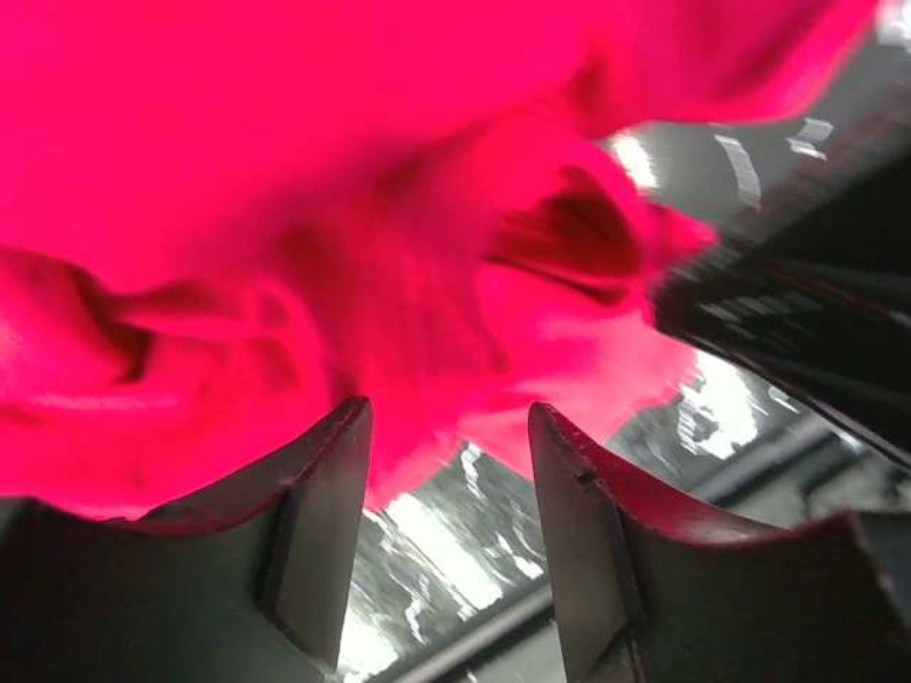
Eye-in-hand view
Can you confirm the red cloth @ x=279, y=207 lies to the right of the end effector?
Nope

